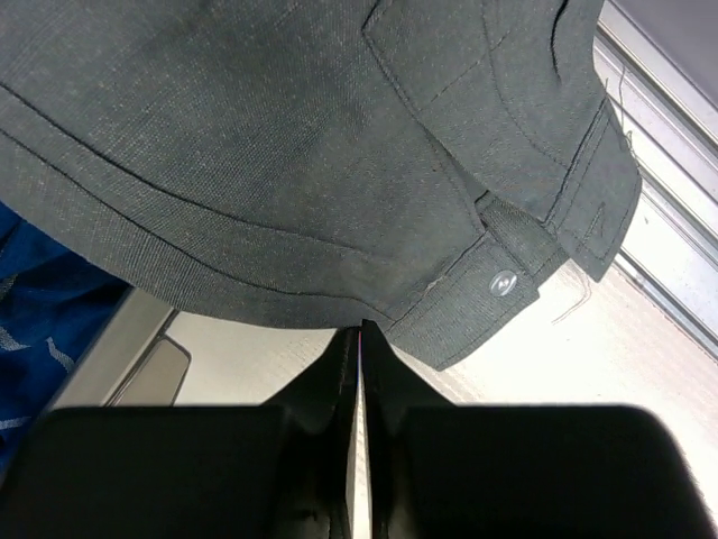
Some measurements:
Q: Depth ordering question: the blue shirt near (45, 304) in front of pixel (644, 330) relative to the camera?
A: Yes
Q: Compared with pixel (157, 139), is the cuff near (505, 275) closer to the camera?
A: No
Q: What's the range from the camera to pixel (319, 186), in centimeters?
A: 12
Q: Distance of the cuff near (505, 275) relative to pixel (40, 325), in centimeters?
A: 15
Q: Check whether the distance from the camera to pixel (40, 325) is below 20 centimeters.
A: Yes
